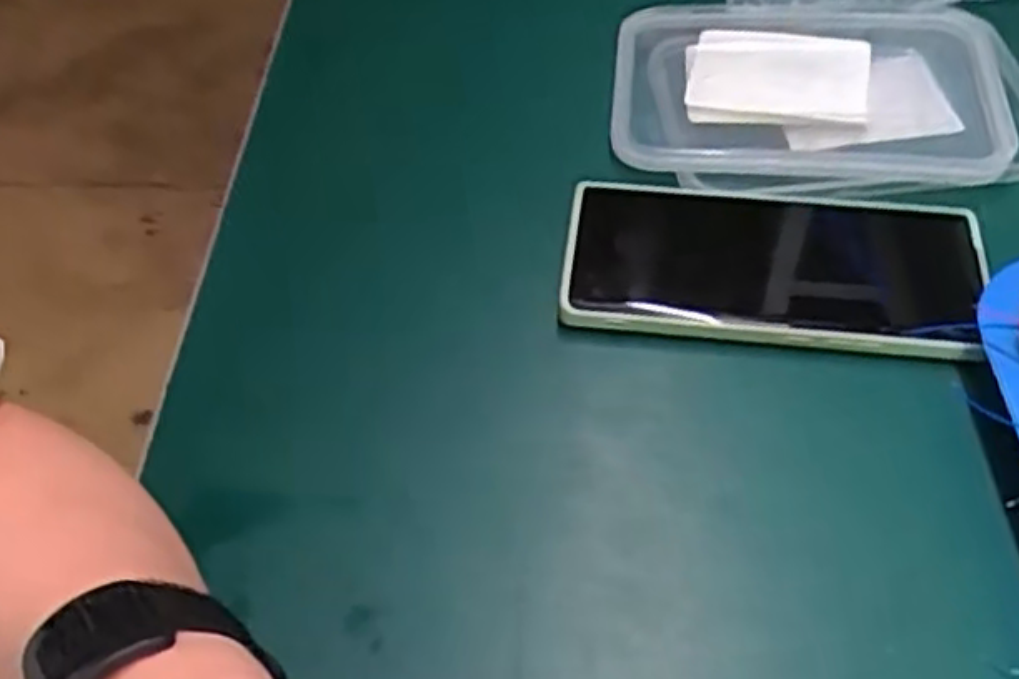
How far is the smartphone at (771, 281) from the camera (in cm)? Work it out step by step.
Edge pixels: (565, 249), (988, 281)
Real span parallel to the image plane ~ 16.7 cm
Span in pixels = sqrt((988 - 565)**2 + (281 - 249)**2) = 424 px
Focal length ~ 1030 px
Distance = focal length * real span / span in pixels = 1030 * 16.7 / 424 = 40.6 cm
